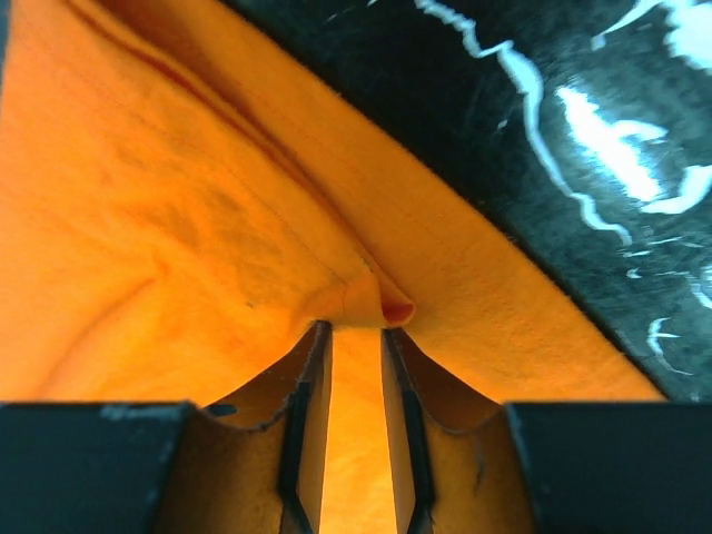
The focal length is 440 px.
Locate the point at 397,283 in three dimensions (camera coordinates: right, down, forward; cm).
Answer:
(1.2, 0.4, 13.8)

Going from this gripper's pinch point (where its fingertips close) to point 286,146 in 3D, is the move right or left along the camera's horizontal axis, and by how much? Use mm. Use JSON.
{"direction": "left", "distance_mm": 19}

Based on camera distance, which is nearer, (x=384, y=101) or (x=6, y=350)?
(x=384, y=101)

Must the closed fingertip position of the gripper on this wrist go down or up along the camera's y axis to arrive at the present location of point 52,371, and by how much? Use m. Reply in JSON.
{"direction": "down", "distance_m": 0.026}

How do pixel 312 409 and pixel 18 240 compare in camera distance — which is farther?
pixel 18 240

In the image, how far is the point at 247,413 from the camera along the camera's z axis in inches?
2.86

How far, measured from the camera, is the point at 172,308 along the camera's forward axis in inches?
6.30

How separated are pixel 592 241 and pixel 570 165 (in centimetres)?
2.4

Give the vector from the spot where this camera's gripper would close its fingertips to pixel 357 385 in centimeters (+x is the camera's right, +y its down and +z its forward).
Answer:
(0.1, 2.6, 2.5)

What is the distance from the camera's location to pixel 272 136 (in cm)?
12.1

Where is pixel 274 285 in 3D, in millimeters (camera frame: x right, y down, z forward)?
(-28, 4, 142)

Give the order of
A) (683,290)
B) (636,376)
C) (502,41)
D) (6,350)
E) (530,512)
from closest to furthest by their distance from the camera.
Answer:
(530,512) < (502,41) < (683,290) < (636,376) < (6,350)

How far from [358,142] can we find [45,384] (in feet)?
0.64

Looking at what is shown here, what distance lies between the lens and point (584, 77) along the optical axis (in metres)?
0.09

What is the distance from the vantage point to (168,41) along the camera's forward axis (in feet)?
0.36

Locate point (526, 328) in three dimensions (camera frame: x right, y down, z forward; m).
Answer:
(0.052, 0.018, 0.137)

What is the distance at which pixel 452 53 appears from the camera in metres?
0.10

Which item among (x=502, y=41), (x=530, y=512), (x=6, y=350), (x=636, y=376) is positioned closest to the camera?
(x=530, y=512)

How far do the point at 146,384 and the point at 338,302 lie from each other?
10.4 cm

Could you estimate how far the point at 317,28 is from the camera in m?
0.10

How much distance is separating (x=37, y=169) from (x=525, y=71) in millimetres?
148

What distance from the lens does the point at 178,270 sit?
0.494 ft

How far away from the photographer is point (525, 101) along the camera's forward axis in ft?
0.32

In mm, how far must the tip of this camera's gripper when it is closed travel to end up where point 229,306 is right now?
45

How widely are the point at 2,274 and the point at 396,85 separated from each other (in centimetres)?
17.1

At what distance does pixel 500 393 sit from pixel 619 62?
0.11 meters

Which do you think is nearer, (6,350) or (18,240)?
(18,240)
